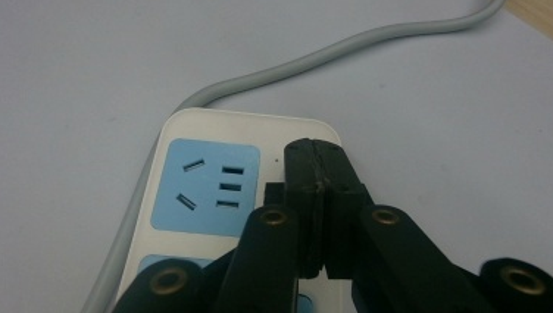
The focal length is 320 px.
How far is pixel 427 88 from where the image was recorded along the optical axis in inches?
6.53

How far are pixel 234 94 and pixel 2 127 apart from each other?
108 mm

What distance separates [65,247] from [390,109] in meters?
0.158

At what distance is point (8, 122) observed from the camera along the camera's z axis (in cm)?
15.0

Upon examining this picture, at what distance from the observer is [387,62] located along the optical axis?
17.1 cm

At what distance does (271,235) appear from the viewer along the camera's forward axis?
2.60 inches

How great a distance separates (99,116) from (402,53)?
6.31 inches

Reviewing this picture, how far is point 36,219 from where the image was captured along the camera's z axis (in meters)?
0.134

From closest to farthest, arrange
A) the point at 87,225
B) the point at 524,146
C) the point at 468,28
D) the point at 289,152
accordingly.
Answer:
the point at 289,152, the point at 87,225, the point at 524,146, the point at 468,28

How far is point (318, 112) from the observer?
0.158 m

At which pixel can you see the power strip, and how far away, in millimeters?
(193,130), 120 millimeters

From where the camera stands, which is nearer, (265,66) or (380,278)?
(380,278)

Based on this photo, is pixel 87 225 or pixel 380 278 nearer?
pixel 380 278

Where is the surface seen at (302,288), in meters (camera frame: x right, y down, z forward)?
(0.007, 0.037, 0.090)

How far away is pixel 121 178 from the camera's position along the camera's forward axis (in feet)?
0.466

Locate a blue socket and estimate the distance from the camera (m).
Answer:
(206, 187), 0.112 m

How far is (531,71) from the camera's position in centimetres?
17.3

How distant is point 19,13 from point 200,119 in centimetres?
13.9

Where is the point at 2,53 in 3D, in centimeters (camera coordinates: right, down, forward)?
(-14.0, -5.3, 16.5)
